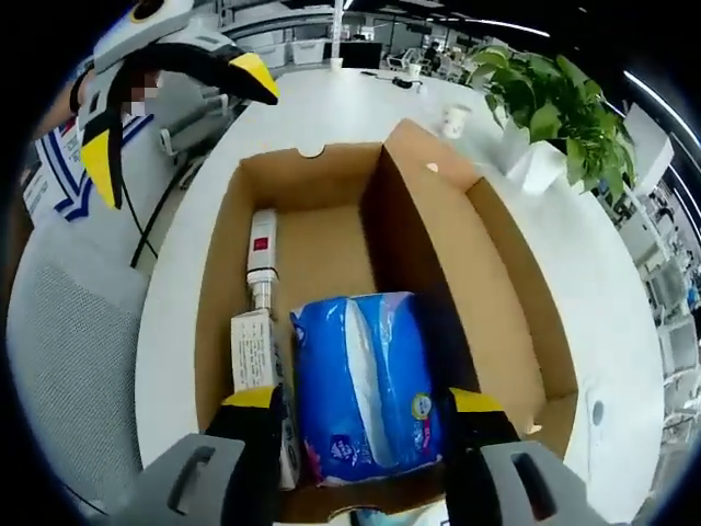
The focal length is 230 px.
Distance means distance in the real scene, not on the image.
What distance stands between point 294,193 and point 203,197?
181 millimetres

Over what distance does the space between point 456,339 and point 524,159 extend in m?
0.41

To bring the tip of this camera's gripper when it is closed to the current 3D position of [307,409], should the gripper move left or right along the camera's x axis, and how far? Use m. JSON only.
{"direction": "left", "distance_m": 0.046}

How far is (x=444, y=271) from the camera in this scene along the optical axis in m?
0.14

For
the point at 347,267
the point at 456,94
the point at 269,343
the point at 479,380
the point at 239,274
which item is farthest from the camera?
the point at 456,94

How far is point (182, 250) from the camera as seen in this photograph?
0.23 m

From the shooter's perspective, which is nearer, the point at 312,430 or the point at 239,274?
the point at 312,430

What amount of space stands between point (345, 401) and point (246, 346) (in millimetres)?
70

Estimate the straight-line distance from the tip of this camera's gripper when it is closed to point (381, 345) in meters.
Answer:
0.02

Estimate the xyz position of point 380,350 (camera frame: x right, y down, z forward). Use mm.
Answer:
(12, 42, 140)

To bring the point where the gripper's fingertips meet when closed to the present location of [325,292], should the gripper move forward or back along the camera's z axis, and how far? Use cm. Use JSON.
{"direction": "forward", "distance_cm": 9.2}

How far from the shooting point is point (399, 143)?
0.21 meters

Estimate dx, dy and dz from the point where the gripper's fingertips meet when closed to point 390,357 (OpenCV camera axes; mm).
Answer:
(6, -8, 10)

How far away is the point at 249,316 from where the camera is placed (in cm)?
14.1

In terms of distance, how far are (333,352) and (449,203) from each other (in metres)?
0.20

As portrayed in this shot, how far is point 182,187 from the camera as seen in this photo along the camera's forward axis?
1377mm

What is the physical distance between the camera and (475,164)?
0.38 meters

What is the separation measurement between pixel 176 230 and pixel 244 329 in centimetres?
24.7

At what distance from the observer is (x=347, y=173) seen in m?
0.23

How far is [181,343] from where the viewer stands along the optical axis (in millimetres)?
180

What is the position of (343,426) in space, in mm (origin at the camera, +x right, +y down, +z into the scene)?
(-11, 83, 115)

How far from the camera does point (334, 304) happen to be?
15.5cm

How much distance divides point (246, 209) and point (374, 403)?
214 millimetres

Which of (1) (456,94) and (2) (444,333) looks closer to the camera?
(2) (444,333)

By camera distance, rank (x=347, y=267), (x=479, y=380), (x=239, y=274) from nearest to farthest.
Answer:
(x=479, y=380), (x=239, y=274), (x=347, y=267)

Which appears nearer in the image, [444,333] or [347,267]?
[444,333]

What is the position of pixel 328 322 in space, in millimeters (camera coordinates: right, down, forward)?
(-22, 27, 149)
